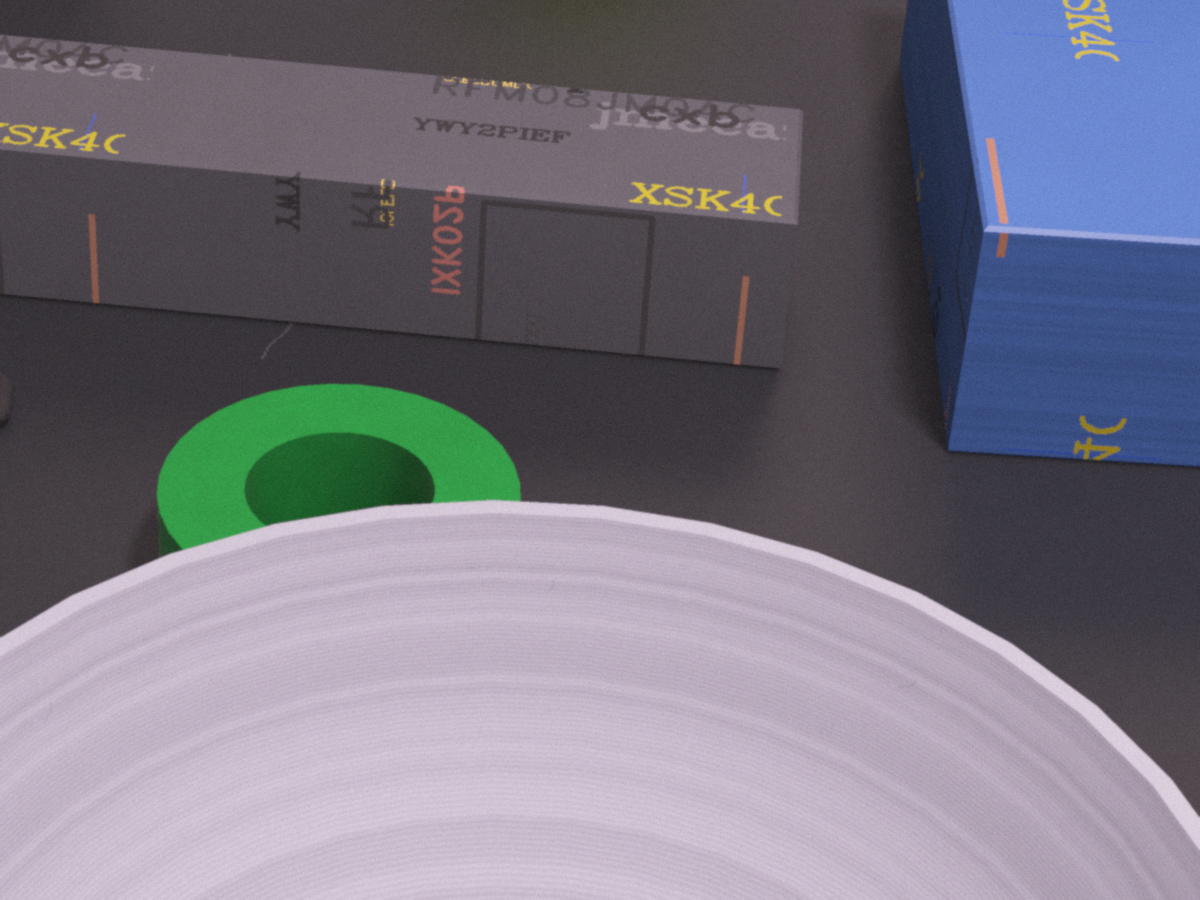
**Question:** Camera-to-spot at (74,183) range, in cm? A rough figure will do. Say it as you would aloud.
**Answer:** Fifty-five centimetres.

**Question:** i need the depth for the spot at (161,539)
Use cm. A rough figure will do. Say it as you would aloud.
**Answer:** Forty-nine centimetres.

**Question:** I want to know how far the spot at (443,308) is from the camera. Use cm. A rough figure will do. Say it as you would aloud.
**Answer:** Fifty-six centimetres.

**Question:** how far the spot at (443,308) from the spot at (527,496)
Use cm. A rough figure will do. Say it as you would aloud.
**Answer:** Five centimetres.

